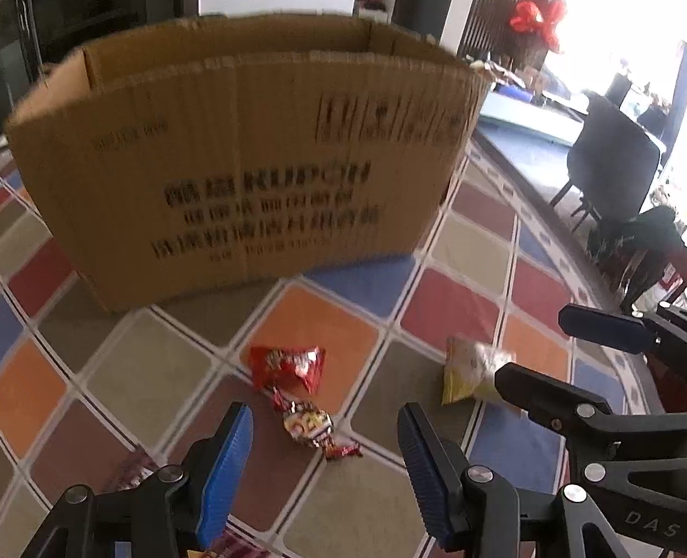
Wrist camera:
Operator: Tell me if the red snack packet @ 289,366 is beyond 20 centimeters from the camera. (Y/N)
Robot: N
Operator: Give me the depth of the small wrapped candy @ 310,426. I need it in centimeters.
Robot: 15.6
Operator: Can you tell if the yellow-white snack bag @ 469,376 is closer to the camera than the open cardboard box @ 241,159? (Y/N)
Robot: N
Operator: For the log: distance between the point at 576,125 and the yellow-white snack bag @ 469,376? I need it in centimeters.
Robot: 322.9
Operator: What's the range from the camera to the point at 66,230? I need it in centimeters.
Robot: 12.3
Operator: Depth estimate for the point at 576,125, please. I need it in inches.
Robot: 88.4
